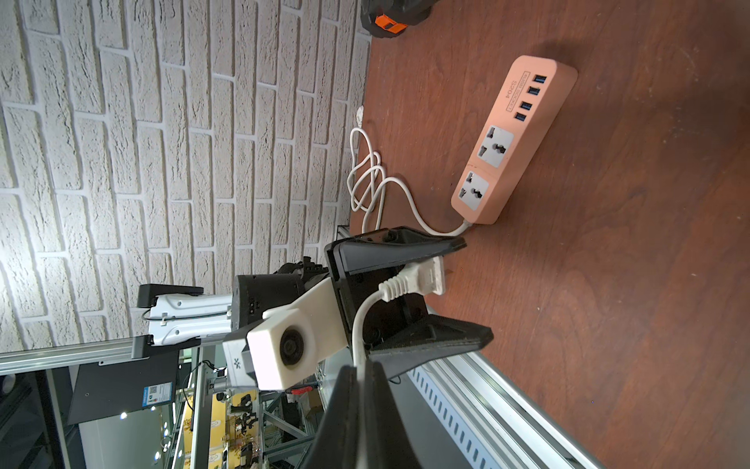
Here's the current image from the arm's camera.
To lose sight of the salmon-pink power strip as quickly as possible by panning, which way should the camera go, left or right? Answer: Left
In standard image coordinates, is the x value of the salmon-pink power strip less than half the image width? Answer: No
